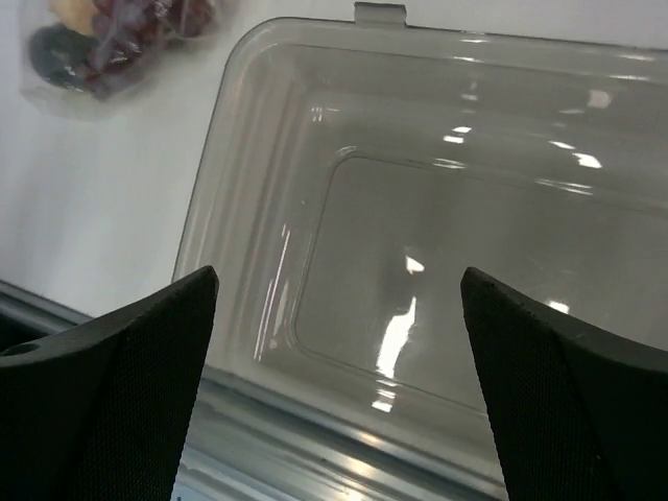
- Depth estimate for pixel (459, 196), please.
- 12.9 in
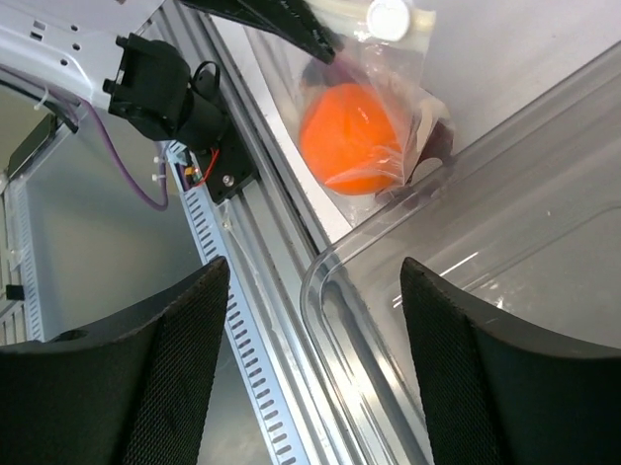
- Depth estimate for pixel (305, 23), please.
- 6.5 in
